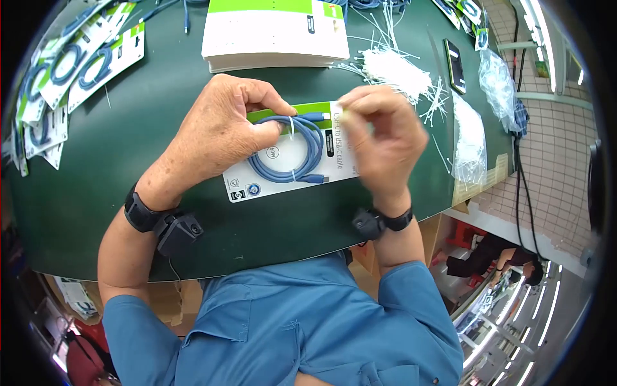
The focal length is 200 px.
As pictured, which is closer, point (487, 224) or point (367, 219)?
point (367, 219)

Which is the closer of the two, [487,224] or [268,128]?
[268,128]

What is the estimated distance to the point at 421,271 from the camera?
0.918ft

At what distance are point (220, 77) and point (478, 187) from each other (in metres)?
0.759

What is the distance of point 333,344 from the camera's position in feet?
0.513

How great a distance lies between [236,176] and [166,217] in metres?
0.093

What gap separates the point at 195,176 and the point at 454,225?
2327mm

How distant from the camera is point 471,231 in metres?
1.413

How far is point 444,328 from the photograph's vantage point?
6.14 inches

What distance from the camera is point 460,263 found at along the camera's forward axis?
64.48 inches

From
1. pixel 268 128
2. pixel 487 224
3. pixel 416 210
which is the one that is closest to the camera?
pixel 268 128

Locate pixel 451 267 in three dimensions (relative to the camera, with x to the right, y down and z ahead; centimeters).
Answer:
(165.0, 85.2, 160.0)

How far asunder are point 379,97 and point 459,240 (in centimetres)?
220.2

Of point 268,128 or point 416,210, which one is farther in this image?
point 416,210

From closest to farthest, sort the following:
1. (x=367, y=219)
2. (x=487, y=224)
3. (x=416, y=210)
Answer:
(x=367, y=219)
(x=416, y=210)
(x=487, y=224)

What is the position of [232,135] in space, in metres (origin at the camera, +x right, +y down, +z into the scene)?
(-0.058, -0.045, 0.152)

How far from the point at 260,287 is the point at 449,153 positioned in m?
0.493

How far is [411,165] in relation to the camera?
18.2cm

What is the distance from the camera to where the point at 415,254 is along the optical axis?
1.006 feet

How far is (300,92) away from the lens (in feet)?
0.881

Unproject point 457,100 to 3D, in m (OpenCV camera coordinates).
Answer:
(0.408, -0.235, 0.356)

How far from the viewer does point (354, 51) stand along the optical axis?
272 millimetres

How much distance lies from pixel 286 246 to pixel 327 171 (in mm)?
140
